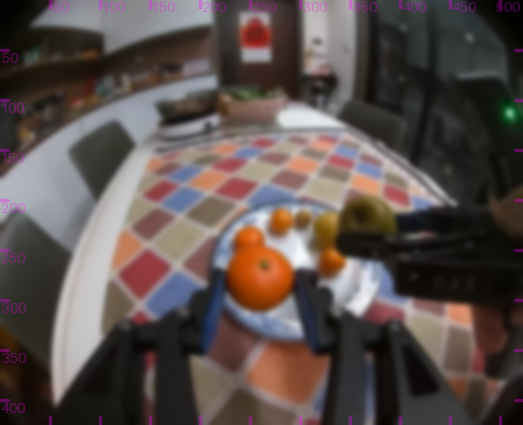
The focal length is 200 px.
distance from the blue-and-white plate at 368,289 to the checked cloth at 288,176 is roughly 27.6 centimeters
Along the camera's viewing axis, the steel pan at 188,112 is 58.7 centimeters out.
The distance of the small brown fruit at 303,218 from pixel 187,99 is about 56.2 centimeters.
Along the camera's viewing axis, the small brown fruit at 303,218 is 28.3 centimeters out.
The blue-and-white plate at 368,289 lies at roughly 20.2 centimeters from the camera.
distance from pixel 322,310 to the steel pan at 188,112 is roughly 71.0 centimeters
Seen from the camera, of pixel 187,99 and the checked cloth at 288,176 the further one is pixel 187,99.
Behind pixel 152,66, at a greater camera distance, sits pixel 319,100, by 45.5 centimeters.
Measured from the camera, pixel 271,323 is 18.6 centimeters away.
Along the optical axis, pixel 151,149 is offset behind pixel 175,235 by 29.6 centimeters.
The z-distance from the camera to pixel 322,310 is 7.7 centimeters.
